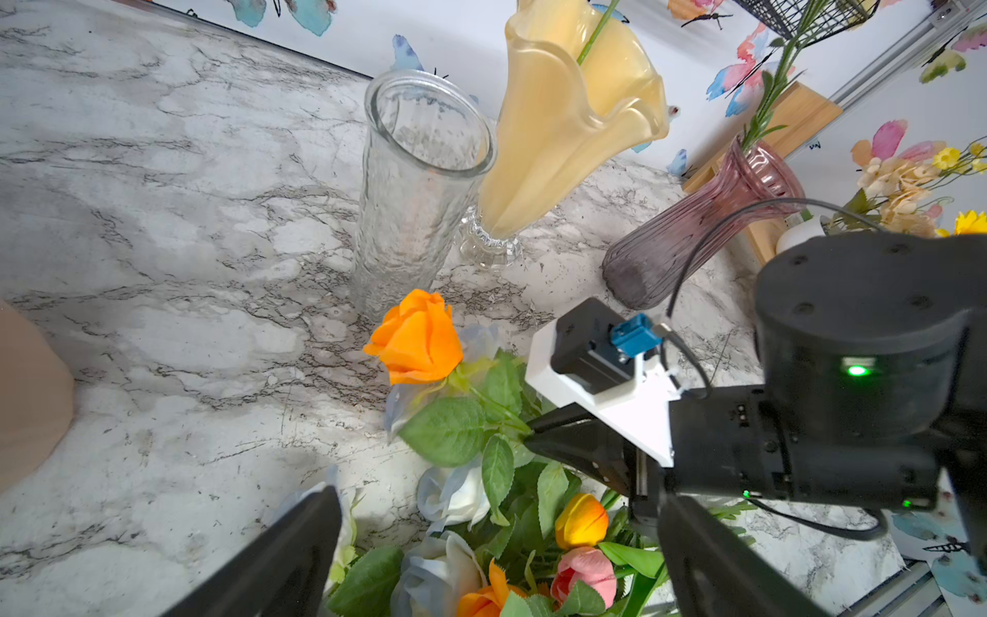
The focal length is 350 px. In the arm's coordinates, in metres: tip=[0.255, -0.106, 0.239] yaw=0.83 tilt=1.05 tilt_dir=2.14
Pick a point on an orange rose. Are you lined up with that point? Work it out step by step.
Orange rose: at (416, 345)
Spot straight below the gripper: (379, 521)
Gap right in the image ≈ -0.014 m (measured parallel to the ground, though from here the point appears right of the landing spot)
Gap up in the image ≈ 0.077 m
Image right, in the arm's axes = (cos(yaw), sin(yaw)) = (cos(0.83), sin(0.83)) = (0.675, 0.738)
Image up, in the arm's axes = (-sin(yaw), cos(yaw)) = (-0.738, 0.675)
Move = gap right * image right + gap up * image up = -0.014 * (0.675, 0.738) + 0.077 * (-0.738, 0.675) = (-0.066, 0.042) m
Goal = tip + move = (0.255, -0.106) + (-0.066, 0.042) = (0.189, -0.064) m
Length of the move = sqrt((-0.066)^2 + 0.042^2) = 0.078 m
Lined up (within 0.02 m)? 0.078 >= 0.02, so no
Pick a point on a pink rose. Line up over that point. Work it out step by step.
Pink rose: at (584, 564)
Spot straight below the gripper: (379, 521)
Gap right in the image ≈ 0.104 m
Gap up in the image ≈ -0.022 m
Image right, in the arm's axes = (cos(yaw), sin(yaw)) = (cos(0.83), sin(0.83)) = (0.675, 0.738)
Image up, in the arm's axes = (-sin(yaw), cos(yaw)) = (-0.738, 0.675)
Move = gap right * image right + gap up * image up = 0.104 * (0.675, 0.738) + (-0.022) * (-0.738, 0.675) = (0.086, 0.062) m
Goal = tip + move = (0.255, -0.106) + (0.086, 0.062) = (0.341, -0.044) m
Length of the move = sqrt(0.086^2 + 0.062^2) = 0.106 m
Lined up already (within 0.02 m)? 0.106 >= 0.02, so no
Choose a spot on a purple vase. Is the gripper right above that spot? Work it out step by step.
Purple vase: at (645, 258)
Spot straight below the gripper: (379, 521)
Gap right in the image ≈ 0.260 m
Gap up in the image ≈ 0.264 m
Image right, in the arm's axes = (cos(yaw), sin(yaw)) = (cos(0.83), sin(0.83)) = (0.675, 0.738)
Image up, in the arm's axes = (-sin(yaw), cos(yaw)) = (-0.738, 0.675)
Move = gap right * image right + gap up * image up = 0.260 * (0.675, 0.738) + 0.264 * (-0.738, 0.675) = (-0.019, 0.370) m
Goal = tip + move = (0.255, -0.106) + (-0.019, 0.370) = (0.236, 0.264) m
Length of the move = sqrt((-0.019)^2 + 0.370^2) = 0.370 m
Lined up (within 0.02 m)? 0.370 >= 0.02, so no
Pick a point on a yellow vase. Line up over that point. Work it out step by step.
Yellow vase: at (577, 114)
Spot straight below the gripper: (379, 521)
Gap right in the image ≈ 0.059 m
Gap up in the image ≈ 0.215 m
Image right, in the arm's axes = (cos(yaw), sin(yaw)) = (cos(0.83), sin(0.83)) = (0.675, 0.738)
Image up, in the arm's axes = (-sin(yaw), cos(yaw)) = (-0.738, 0.675)
Move = gap right * image right + gap up * image up = 0.059 * (0.675, 0.738) + 0.215 * (-0.738, 0.675) = (-0.119, 0.189) m
Goal = tip + move = (0.255, -0.106) + (-0.119, 0.189) = (0.136, 0.083) m
Length of the move = sqrt((-0.119)^2 + 0.189^2) = 0.223 m
Lined up already (within 0.02 m)? 0.223 >= 0.02, so no
